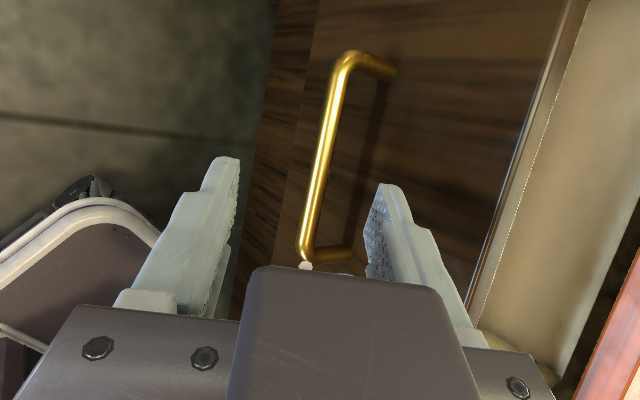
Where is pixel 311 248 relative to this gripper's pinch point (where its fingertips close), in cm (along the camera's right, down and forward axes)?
(0.1, 3.0, 5.9)

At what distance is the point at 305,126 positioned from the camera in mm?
285

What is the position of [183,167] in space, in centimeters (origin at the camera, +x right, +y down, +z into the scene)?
(-41.0, -9.8, 108.1)

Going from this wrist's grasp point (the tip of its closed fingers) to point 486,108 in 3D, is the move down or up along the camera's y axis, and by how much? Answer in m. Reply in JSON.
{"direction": "up", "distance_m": 0.043}

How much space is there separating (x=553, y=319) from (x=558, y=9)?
51.5cm

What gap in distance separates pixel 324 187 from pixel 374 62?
0.248 ft

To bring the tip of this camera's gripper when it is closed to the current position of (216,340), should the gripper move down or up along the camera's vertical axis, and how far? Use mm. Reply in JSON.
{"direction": "down", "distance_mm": 27}

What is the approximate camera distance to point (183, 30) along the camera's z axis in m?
0.967

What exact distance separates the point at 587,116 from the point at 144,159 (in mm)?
1002

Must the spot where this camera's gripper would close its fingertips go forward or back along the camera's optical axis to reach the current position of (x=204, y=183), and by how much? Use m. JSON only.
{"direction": "back", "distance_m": 0.030}

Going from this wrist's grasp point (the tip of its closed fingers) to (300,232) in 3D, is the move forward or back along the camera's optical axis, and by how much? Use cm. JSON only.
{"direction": "forward", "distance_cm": 5.6}

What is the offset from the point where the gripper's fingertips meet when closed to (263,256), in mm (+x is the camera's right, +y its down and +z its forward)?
(-157, 164, 881)

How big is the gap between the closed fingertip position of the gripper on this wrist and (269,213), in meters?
0.869

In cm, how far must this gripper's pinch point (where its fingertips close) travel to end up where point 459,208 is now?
8.1

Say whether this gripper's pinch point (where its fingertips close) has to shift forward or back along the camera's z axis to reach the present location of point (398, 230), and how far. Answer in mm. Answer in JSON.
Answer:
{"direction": "back", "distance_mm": 31}

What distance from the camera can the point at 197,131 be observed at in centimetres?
107.3

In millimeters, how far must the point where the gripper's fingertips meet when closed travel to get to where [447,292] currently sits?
74

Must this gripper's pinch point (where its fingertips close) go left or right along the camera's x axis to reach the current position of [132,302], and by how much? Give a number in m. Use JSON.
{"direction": "left", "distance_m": 0.035}

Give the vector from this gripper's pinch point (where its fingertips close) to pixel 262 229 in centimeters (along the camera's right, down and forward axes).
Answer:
(-16.1, 8.7, 88.6)

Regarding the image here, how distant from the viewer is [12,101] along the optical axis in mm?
805
